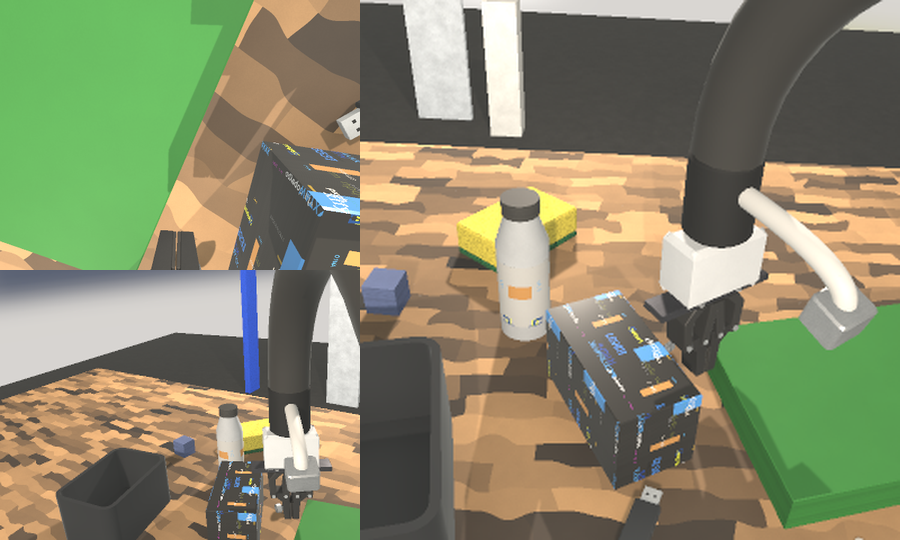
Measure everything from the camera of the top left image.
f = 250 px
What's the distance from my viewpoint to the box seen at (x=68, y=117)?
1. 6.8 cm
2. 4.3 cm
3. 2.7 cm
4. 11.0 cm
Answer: 4
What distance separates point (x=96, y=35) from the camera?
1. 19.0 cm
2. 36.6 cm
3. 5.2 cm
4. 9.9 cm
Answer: 4
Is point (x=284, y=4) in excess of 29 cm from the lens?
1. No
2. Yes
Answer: 1
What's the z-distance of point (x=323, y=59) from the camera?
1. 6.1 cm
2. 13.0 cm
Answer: 2
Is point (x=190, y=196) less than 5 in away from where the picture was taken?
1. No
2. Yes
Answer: 1
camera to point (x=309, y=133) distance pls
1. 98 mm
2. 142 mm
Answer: 2
